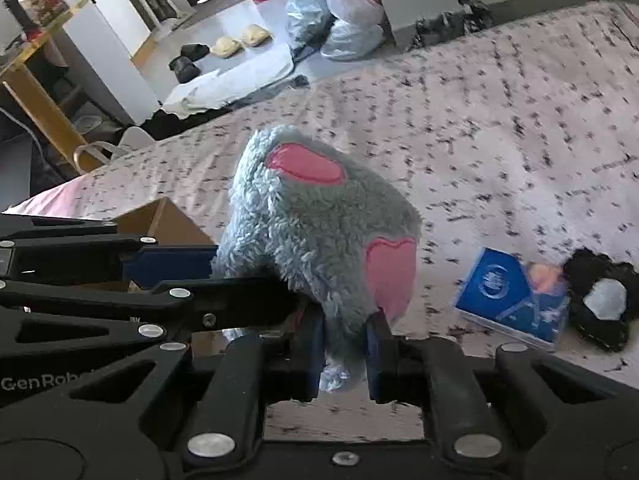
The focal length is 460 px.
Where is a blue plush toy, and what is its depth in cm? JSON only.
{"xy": [317, 220], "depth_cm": 13.8}
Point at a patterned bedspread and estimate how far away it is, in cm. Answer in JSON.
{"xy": [551, 134], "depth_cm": 36.8}
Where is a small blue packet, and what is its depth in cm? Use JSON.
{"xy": [513, 297], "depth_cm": 27.4}
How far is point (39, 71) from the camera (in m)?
1.329
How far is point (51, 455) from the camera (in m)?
0.046
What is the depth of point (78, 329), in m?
0.101
